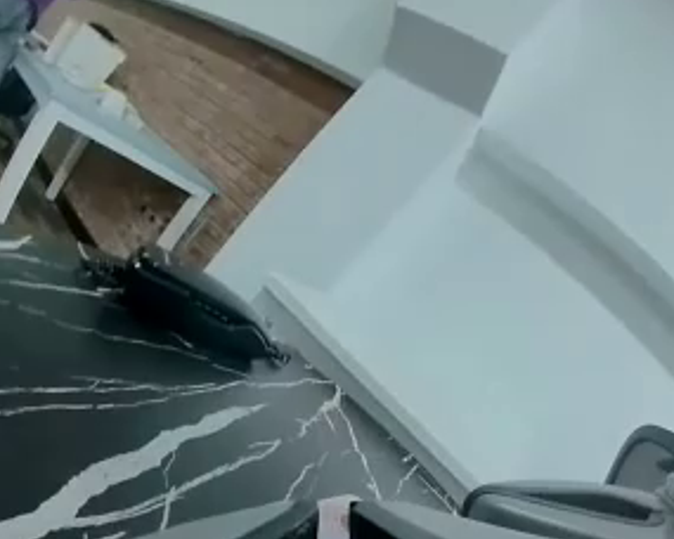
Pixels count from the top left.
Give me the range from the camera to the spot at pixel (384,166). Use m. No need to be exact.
1.10 metres
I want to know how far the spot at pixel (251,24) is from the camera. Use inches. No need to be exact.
60 inches
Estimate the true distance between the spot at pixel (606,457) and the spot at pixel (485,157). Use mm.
1061 millimetres
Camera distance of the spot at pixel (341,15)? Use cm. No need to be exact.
138 centimetres
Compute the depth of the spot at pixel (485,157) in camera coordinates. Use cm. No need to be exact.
118 centimetres
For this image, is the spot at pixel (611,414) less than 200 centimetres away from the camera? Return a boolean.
true
